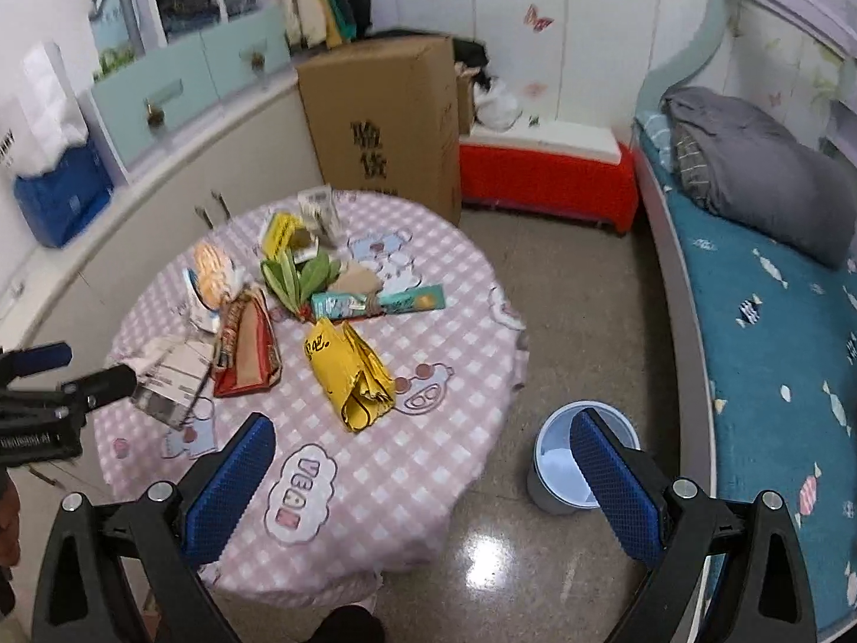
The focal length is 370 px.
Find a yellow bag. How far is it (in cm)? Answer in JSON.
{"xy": [356, 382], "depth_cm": 28.4}
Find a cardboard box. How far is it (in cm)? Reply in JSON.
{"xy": [379, 102], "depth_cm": 97.1}
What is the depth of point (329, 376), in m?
0.298
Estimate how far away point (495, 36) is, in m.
1.250
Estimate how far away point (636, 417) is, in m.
0.958
